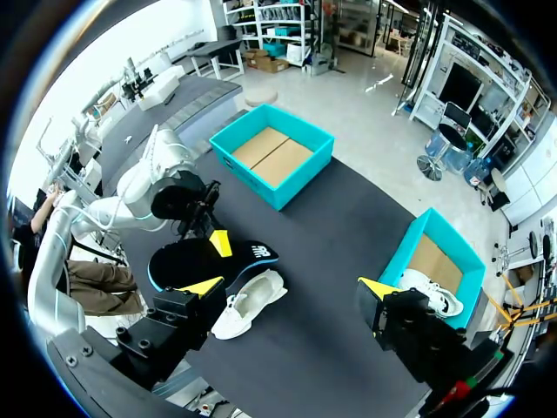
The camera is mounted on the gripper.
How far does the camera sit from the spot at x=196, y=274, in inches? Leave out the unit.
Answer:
7.1
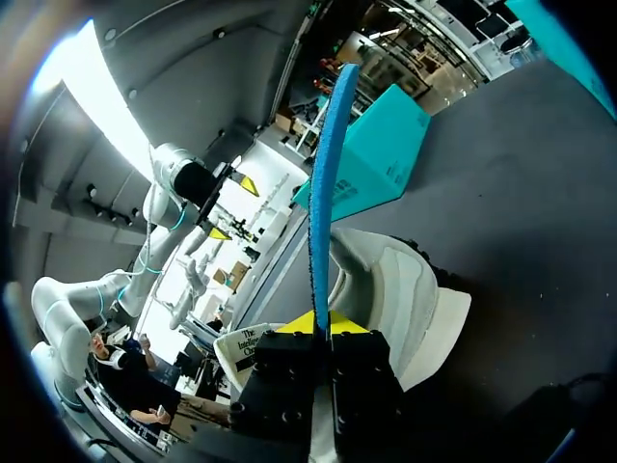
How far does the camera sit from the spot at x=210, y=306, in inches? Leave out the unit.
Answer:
156.4
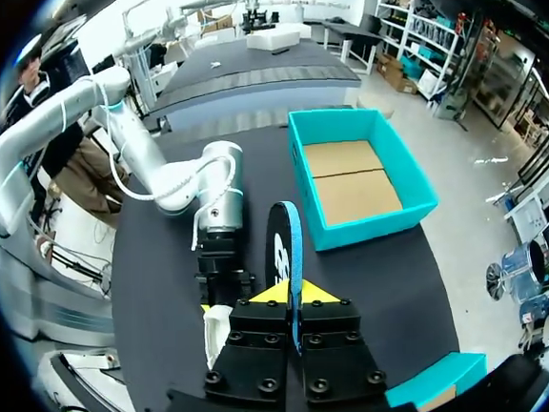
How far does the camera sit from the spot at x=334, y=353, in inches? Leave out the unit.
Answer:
2.4
